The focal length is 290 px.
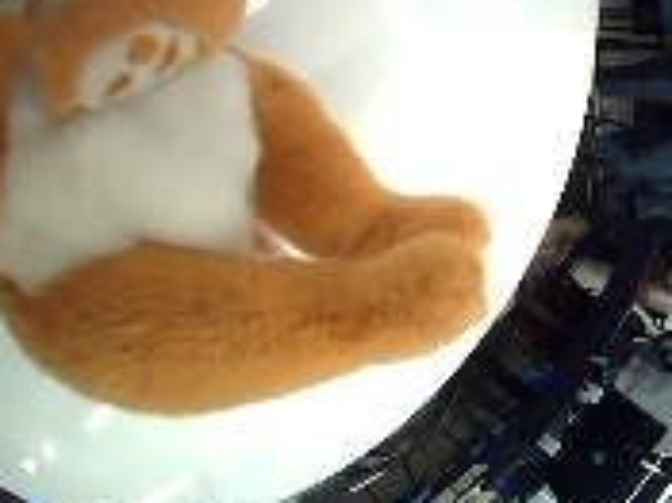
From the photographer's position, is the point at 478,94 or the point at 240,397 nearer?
the point at 240,397

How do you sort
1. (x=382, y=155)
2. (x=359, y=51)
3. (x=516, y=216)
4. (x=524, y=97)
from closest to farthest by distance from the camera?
(x=359, y=51) → (x=382, y=155) → (x=524, y=97) → (x=516, y=216)

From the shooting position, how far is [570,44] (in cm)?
14.6

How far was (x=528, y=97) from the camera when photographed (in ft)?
0.496

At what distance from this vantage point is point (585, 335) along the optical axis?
0.689 meters

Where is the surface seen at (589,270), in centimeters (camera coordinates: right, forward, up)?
(201.6, 181.4, -27.7)

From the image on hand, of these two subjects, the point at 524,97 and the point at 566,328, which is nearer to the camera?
the point at 524,97

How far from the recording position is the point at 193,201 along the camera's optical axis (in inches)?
2.04

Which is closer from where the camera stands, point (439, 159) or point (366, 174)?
point (366, 174)

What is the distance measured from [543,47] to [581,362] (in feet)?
3.064

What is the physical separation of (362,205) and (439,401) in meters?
2.729

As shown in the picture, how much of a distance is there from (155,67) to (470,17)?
15.4 centimetres

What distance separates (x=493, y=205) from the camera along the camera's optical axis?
0.181 meters

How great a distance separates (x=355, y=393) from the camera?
0.208 m

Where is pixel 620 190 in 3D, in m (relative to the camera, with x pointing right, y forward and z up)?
(1.283, 0.898, 0.198)

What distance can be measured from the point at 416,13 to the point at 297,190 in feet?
0.348

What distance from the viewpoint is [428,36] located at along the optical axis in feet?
0.347

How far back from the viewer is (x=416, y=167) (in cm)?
13.8

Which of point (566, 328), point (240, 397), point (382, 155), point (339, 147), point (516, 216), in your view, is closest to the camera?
point (240, 397)

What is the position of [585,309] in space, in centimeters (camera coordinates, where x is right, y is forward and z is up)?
(125.1, 116.1, -37.6)

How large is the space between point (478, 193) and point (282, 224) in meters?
0.142

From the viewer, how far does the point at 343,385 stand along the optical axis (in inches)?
7.76

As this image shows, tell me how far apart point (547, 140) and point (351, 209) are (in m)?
0.210
